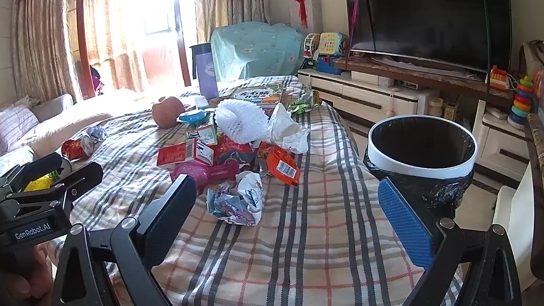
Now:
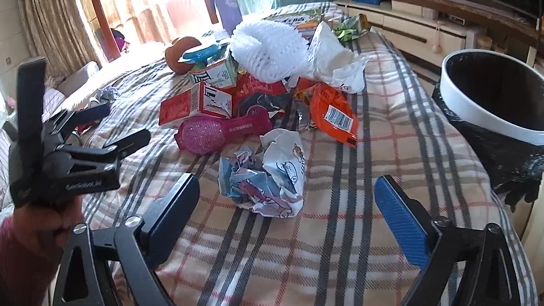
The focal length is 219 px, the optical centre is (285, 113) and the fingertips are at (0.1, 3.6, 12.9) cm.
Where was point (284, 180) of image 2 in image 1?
[250, 200]
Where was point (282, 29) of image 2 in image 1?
[251, 108]
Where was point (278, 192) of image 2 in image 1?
[246, 207]
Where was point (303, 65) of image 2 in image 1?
[264, 133]
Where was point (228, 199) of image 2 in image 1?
[212, 215]
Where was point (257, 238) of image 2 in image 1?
[231, 239]
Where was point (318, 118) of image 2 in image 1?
[272, 169]
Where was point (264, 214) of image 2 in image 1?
[236, 222]
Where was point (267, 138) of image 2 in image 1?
[240, 176]
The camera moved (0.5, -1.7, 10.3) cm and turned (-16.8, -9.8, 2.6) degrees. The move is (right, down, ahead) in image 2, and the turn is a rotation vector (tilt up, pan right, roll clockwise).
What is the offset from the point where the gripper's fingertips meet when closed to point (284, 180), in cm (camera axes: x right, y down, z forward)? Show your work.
Match in image 1: (250, 200)
Lens distortion: too large to triangulate
Depth by eye ≈ 13.5 cm
Right of the camera ≈ 0.0 cm
Down from the camera ≈ 4.3 cm
Offset = (right, down, depth) - fingertips = (0.0, 4.3, 13.5) - (0.1, 3.6, 12.9) = (-0.1, 0.7, 0.6) cm
Would closing now pinch that exact spot? yes
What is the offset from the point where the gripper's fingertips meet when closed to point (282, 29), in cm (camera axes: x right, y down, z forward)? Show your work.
Match in image 1: (251, 108)
Lens distortion: too large to triangulate
Depth by eye ≈ 20.5 cm
Right of the camera ≈ -0.3 cm
Down from the camera ≈ -8.3 cm
Offset = (right, down, depth) - fingertips = (-0.3, -8.3, 20.5) - (0.1, 3.6, 12.9) = (-0.4, -11.9, 7.6) cm
Would closing now pinch that exact spot? no
